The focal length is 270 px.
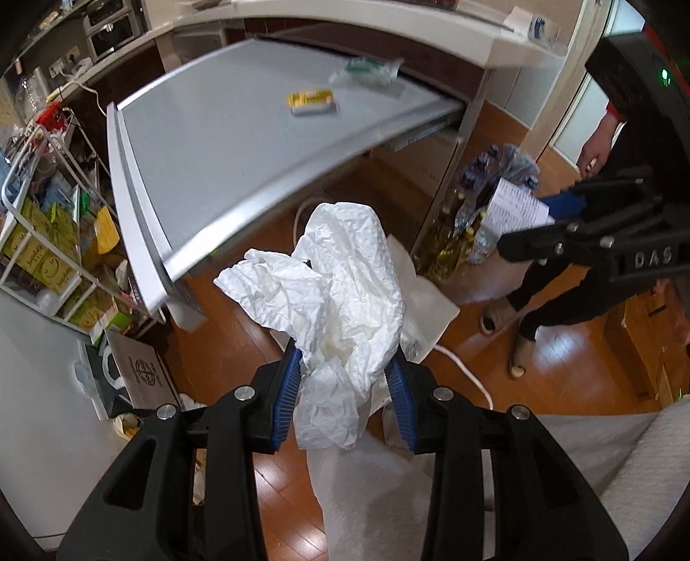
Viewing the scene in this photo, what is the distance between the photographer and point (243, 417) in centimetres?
6.5

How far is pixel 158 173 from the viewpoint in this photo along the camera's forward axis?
0.684 ft

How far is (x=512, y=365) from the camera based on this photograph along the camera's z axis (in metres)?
0.809

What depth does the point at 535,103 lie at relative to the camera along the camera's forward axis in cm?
130.8

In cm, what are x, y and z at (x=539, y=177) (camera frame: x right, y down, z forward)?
(127.5, -67.1, 125.5)

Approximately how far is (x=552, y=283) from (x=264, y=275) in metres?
1.338

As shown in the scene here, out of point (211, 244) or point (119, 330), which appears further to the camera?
point (119, 330)

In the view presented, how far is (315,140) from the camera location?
8.64 inches

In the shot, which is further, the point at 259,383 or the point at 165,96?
the point at 165,96

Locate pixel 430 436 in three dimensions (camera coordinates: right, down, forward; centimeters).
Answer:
(2.4, 4.3, 6.1)

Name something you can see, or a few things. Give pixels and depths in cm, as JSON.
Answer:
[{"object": "grey tabletop", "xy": [224, 143], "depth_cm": 22.1}, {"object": "green wrapper", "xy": [367, 67], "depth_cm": 23.8}, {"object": "yellow packet", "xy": [311, 99], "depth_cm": 22.6}]

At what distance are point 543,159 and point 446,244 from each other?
1.469 metres

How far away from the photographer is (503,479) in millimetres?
45

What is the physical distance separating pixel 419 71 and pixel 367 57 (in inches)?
3.79

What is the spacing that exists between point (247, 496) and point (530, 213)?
182mm

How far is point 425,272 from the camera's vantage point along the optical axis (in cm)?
93.8

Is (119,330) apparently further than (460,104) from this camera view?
Yes

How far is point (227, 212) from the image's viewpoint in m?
0.184
